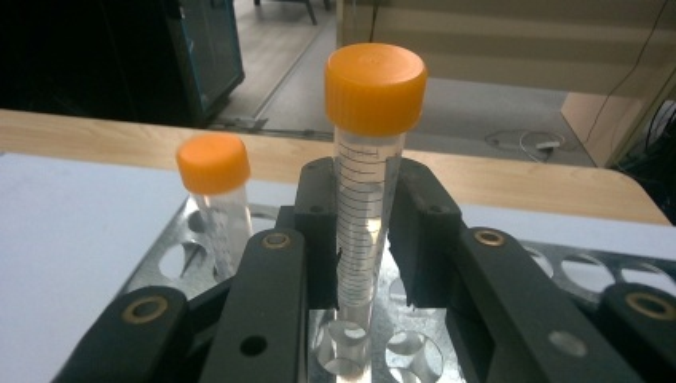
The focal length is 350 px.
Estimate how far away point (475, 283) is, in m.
0.065
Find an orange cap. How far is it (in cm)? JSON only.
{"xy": [373, 72], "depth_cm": 6.3}
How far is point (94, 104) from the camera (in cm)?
125.0
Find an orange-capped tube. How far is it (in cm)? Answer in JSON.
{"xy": [212, 160], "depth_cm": 10.3}
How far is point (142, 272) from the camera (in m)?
0.220
